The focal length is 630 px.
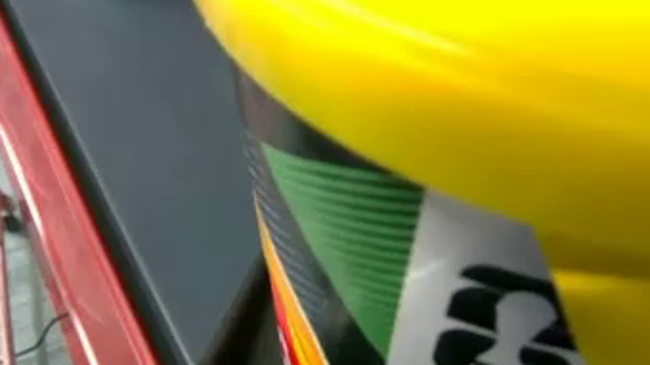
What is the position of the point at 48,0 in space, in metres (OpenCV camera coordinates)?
(-0.163, -0.107, 0.399)

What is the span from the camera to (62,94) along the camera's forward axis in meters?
0.341

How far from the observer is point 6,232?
53.37 inches

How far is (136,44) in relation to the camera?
1.243ft

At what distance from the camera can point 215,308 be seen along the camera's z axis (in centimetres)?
25.6

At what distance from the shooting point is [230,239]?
28.4cm

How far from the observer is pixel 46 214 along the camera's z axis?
1.036ft

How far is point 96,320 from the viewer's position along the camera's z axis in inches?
10.84

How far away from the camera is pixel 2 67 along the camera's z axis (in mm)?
369

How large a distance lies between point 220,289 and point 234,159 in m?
0.080

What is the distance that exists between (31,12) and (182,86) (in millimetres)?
108

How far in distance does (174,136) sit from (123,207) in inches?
2.08

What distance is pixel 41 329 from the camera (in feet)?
4.009

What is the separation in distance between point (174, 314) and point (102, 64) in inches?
6.76

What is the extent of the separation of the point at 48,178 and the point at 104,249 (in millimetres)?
59

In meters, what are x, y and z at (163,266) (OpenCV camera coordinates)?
(-0.067, 0.036, 0.270)

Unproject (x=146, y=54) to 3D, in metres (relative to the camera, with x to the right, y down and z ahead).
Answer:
(-0.100, -0.071, 0.373)
